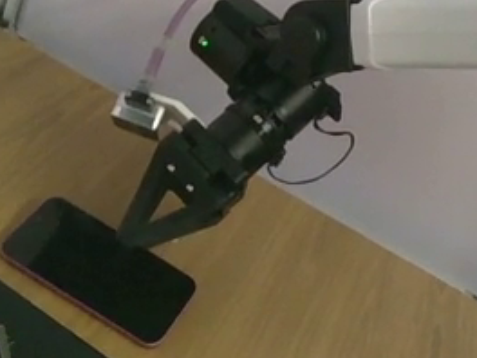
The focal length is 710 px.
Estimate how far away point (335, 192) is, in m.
0.841
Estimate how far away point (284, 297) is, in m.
0.651
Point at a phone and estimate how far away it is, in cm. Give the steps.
Pixel: (64, 246)
Edges: (24, 222), (176, 317)
Apparent size = √((176 − 24)² + (317 − 222)²) = 179 px
Real size ≈ 14.5 cm
Depth = focal length × real size / apparent size = 710 × 14.5 / 179 = 57.5 cm
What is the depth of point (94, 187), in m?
0.653
